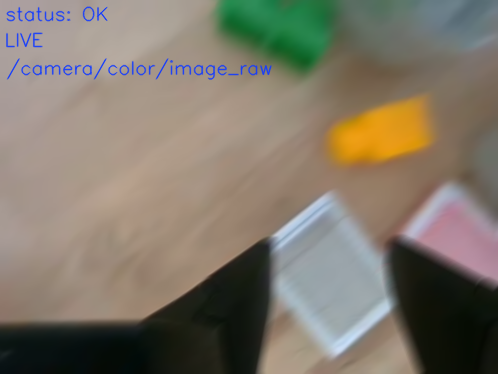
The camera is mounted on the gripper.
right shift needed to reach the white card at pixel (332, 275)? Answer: yes
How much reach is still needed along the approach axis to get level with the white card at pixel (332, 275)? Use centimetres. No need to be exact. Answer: 9
